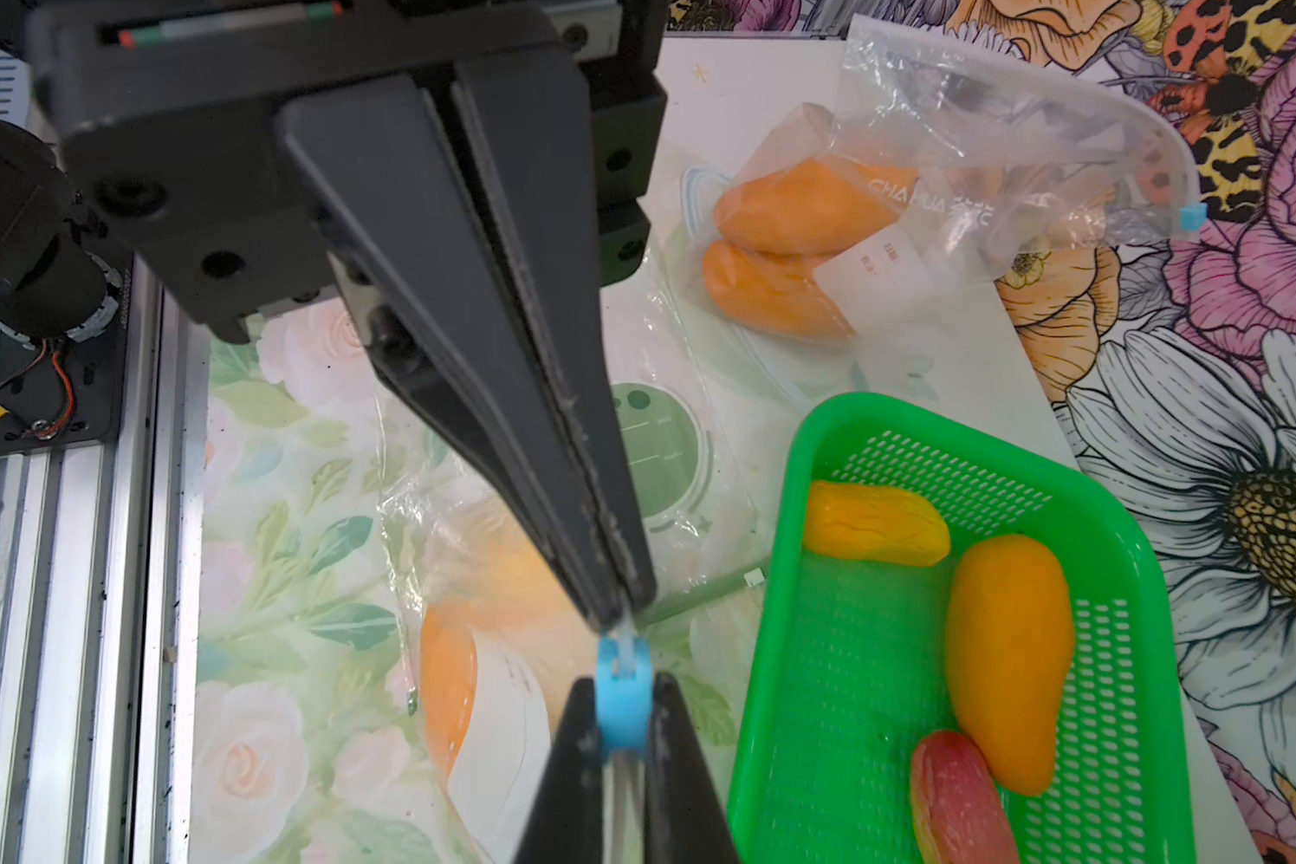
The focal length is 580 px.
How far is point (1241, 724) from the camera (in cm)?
43.3
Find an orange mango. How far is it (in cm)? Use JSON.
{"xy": [767, 291], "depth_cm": 47.1}
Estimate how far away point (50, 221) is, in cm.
33.3
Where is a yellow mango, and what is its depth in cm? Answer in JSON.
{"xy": [1009, 631], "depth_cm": 38.9}
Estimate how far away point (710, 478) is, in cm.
45.5
